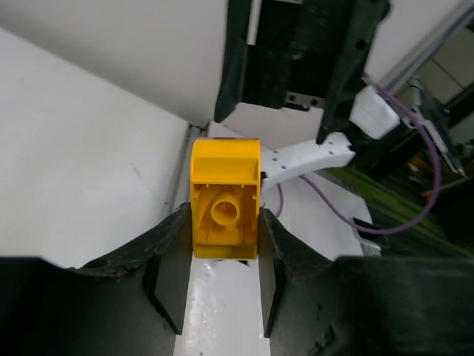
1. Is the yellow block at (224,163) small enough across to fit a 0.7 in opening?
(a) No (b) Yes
(a) No
